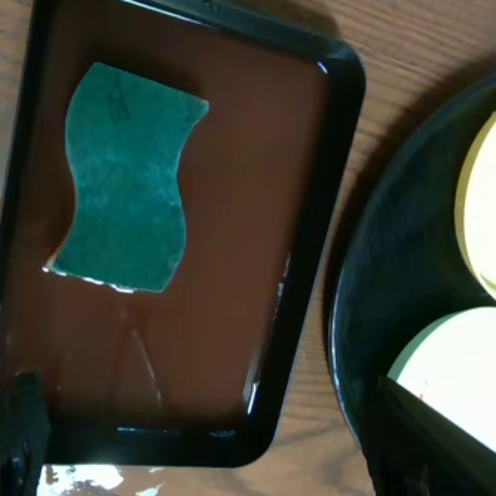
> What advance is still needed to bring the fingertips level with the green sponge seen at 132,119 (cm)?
roughly 18.7 cm
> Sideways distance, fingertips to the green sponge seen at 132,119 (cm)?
3.8 cm left
